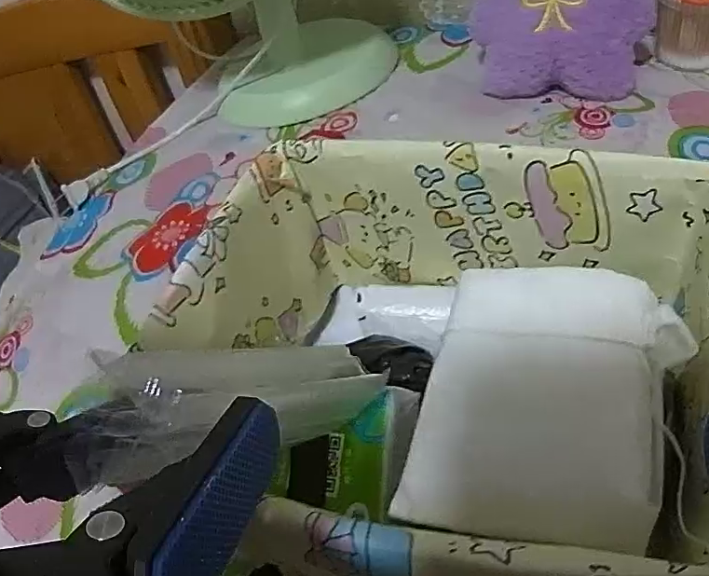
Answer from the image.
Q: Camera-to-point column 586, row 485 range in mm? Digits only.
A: 131
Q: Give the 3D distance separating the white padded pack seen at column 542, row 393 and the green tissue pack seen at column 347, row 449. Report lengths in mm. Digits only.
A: 79
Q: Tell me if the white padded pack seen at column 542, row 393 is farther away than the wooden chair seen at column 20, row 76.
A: No.
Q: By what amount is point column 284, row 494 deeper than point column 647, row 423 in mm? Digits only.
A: 68
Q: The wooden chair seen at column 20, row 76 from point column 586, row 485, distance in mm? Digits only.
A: 970
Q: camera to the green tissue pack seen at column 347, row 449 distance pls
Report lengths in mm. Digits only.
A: 197
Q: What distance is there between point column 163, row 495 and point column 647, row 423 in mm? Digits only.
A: 122
